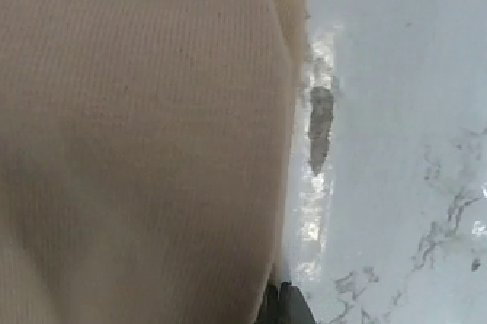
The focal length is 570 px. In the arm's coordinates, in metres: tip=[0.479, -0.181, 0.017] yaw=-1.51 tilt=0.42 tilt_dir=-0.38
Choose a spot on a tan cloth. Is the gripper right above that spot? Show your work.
Tan cloth: at (47, 162)
Going straight down, the gripper lands at: (276, 298)
Gap right in the picture ≈ -0.047 m
Gap up in the picture ≈ 0.045 m
Picture right, in the arm's axes = (cos(yaw), sin(yaw)) = (cos(-1.51), sin(-1.51)) = (0.061, -0.998)
Picture up, in the arm's axes = (-sin(yaw), cos(yaw)) = (0.998, 0.061)
Move = gap right × picture right + gap up × picture up = -0.047 × (0.061, -0.998) + 0.045 × (0.998, 0.061) = (0.042, 0.050) m
Goal = tip + move = (0.479, -0.181) + (0.042, 0.050) = (0.521, -0.131) m
Length of the move = √(0.042² + 0.050²) = 0.065 m
Lined up (within 0.02 m)? 0.065 ≥ 0.02, so no
